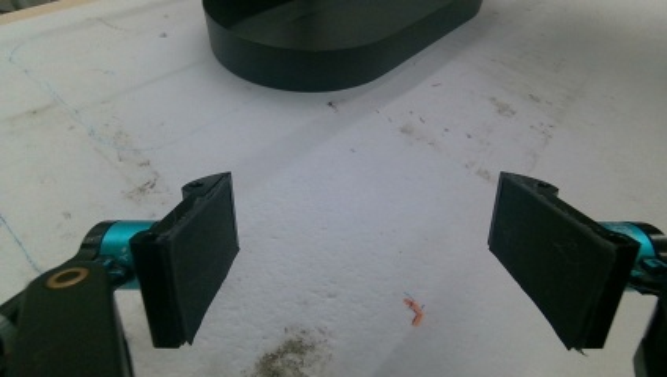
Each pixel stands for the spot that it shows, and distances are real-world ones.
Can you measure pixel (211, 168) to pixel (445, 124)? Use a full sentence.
The estimated distance from pixel (445, 124) to pixel (211, 168) is 147 millimeters.
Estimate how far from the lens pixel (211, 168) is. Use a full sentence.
In camera coordinates, pixel (211, 168) has a depth of 184 millimeters.
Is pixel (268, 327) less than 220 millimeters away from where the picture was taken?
yep
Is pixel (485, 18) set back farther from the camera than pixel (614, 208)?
yep
